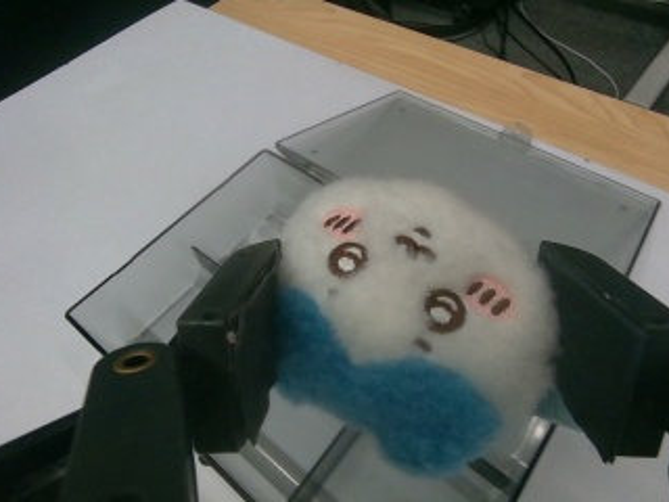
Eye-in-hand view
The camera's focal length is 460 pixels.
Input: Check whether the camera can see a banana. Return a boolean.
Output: false
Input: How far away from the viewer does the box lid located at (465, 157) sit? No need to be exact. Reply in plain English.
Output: From the viewpoint of this photo, the box lid located at (465, 157) is 28 centimetres away.
